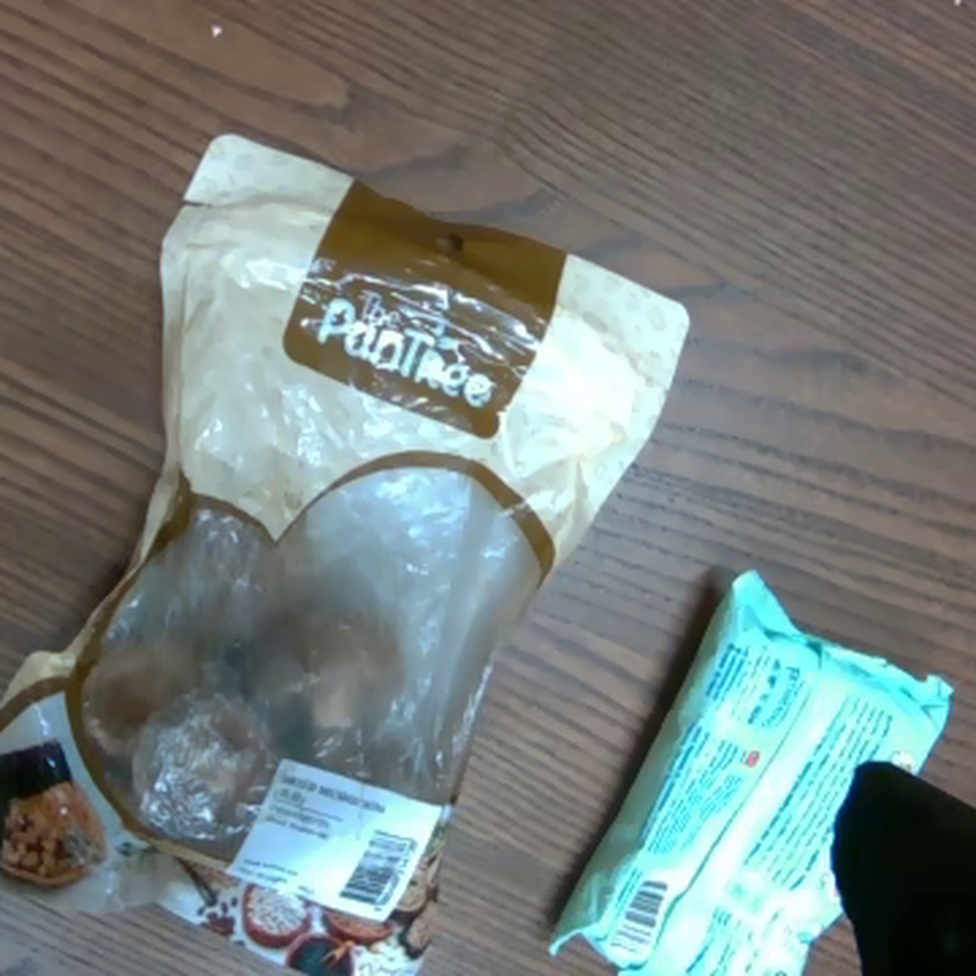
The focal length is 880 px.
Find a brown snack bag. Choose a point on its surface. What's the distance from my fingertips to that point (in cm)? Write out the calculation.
Where the fingertips would meet: pixel (401, 801), depth ≈ 9.5 cm
Brown snack bag: pixel (421, 367), depth ≈ 25.2 cm
Ahead = object depth - fingertip depth = 25.2 - 9.5 = 15.7 cm
Right of the fingertips ≈ 0.4 cm
Down from the fingertips ≈ -6.9 cm
Straight-line distance = √(ahead² + right² + down²) = √(15.7² + 0.4² + (-6.9)²) = 17.2 cm
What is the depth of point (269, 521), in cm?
23.9
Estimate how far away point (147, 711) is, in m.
0.23
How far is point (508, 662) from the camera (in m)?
0.28
